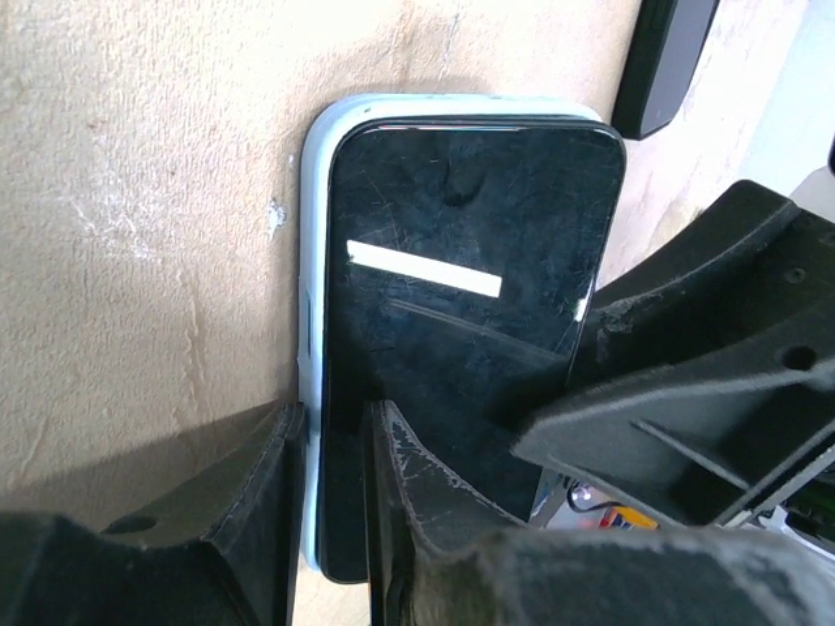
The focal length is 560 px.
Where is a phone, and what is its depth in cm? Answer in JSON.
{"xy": [461, 185], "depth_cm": 12.3}
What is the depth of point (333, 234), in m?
0.12
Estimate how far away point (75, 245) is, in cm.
9.0
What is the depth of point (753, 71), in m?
0.48
